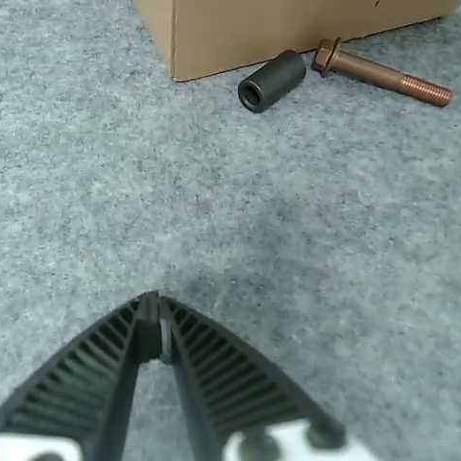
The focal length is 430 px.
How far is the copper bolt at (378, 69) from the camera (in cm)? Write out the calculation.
Physical size ≈ 6.9 cm
Edge pixels: (316, 53), (442, 86)
Apparent size = √((442 − 316)² + (86 − 53)²) = 130 px
Distance = focal length × physical size ÷ apparent size = 430 × 6.9 ÷ 130 = 22.8 cm
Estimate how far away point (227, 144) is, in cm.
21.7
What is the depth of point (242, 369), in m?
0.097
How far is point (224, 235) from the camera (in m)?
0.194
